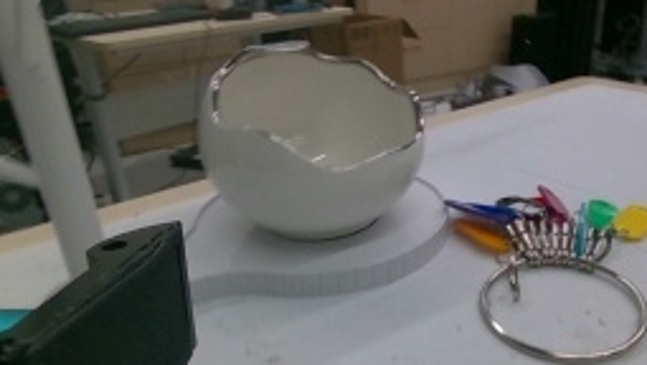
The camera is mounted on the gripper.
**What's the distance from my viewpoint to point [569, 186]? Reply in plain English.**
Roughly 41.3 centimetres.

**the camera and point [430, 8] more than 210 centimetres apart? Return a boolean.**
true

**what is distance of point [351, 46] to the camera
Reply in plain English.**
Its depth is about 192.9 centimetres.

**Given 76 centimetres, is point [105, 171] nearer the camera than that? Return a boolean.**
false

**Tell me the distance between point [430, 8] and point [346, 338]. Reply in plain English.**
Best guess: 279.3 centimetres.

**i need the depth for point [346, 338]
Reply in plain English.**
Its depth is about 26.9 centimetres.

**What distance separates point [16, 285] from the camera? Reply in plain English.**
34.4 centimetres.

